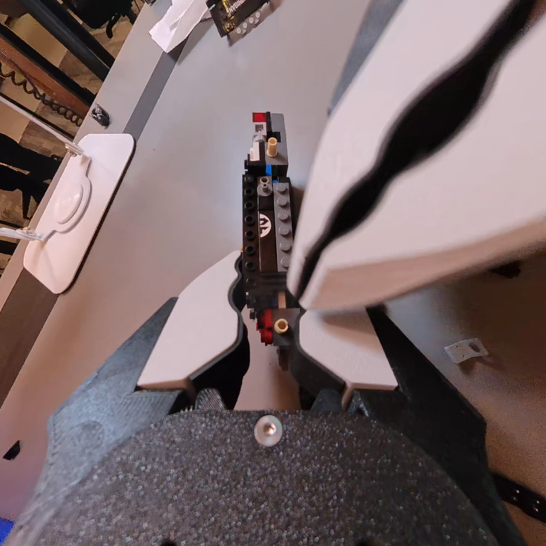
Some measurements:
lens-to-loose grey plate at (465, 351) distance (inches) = 4
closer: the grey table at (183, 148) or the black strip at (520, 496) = black strip
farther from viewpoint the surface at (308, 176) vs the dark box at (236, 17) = dark box at (236, 17)
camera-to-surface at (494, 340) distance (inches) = 4
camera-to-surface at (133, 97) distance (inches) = 13
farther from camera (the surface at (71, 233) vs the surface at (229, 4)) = surface at (71, 233)
